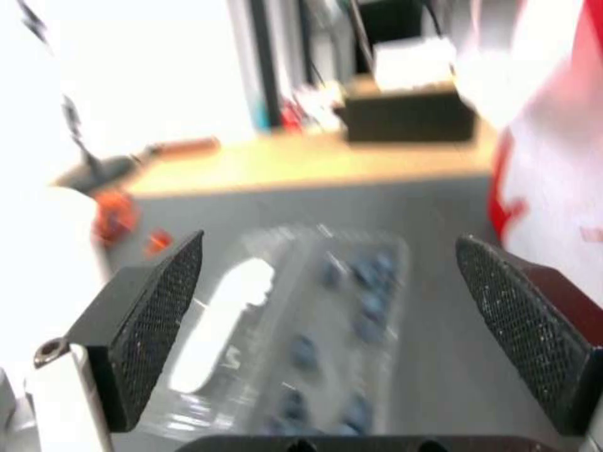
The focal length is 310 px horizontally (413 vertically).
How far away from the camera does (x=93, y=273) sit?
13.40 inches

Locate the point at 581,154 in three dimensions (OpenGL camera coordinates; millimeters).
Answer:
(152, 29, -163)

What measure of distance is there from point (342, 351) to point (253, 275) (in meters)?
0.14

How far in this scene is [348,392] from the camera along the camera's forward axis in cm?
24.2

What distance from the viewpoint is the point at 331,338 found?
0.28 meters

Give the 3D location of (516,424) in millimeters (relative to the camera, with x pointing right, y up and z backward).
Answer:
(145, -101, -204)

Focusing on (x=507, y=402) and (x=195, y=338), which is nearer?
(x=507, y=402)

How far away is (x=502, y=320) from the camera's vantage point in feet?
0.31

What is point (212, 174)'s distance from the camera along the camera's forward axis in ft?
2.06

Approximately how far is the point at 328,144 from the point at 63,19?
27.24 inches

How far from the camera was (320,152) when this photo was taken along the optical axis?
605 millimetres

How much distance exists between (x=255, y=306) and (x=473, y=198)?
29.9cm

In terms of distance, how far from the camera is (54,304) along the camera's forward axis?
11.37 inches

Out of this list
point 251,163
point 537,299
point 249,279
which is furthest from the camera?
point 251,163

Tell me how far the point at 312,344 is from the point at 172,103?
0.65 m

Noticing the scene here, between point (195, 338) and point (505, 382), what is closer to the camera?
point (505, 382)

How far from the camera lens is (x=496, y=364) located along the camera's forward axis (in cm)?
23.5

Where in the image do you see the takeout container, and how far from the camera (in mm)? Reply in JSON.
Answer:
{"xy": [352, 327], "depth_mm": 288}
